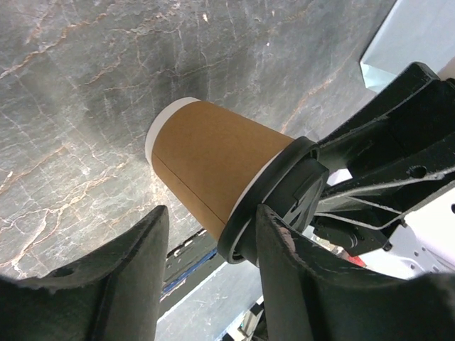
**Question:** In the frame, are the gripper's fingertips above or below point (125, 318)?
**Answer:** Above

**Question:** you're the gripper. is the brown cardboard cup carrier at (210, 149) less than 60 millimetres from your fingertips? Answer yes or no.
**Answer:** Yes

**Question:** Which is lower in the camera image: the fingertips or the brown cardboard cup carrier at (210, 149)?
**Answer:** The fingertips

